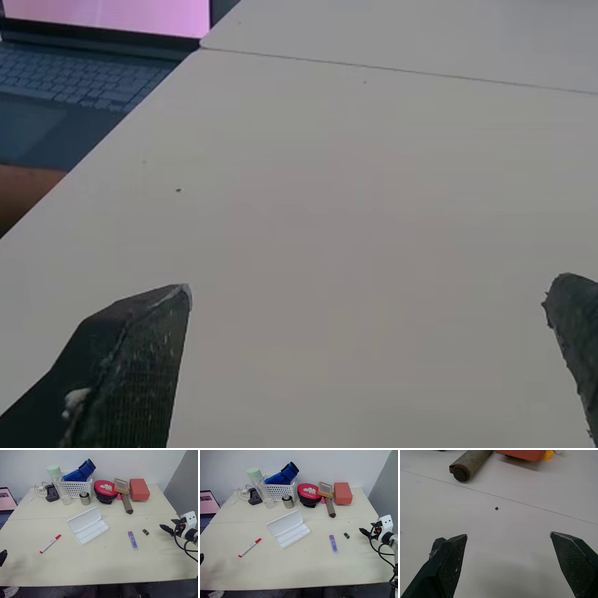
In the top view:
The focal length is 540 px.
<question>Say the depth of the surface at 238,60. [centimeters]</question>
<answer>about 40.8 cm</answer>
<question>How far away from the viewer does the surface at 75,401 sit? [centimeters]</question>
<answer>about 6.2 cm</answer>
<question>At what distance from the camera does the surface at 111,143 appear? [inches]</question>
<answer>about 12.8 in</answer>
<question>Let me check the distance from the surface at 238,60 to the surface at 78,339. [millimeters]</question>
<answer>about 360 mm</answer>
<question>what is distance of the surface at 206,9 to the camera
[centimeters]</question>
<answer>about 72.6 cm</answer>
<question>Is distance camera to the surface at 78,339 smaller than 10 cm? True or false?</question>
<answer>true</answer>
